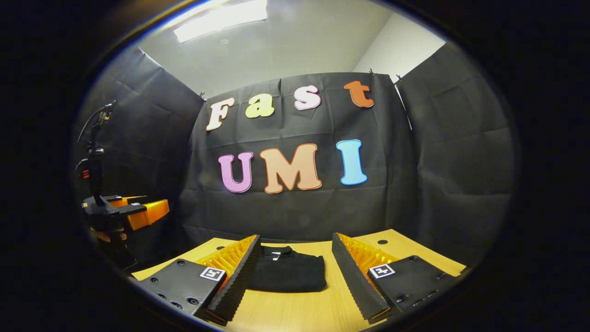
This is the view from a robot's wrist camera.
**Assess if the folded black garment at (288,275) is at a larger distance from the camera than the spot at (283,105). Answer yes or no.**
No

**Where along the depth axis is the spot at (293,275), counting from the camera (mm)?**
450 mm

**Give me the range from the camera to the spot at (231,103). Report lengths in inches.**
41.3 in

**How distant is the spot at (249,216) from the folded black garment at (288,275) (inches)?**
23.1 in

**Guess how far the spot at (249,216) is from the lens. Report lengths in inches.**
38.0 in

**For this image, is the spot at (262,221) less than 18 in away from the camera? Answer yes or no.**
No

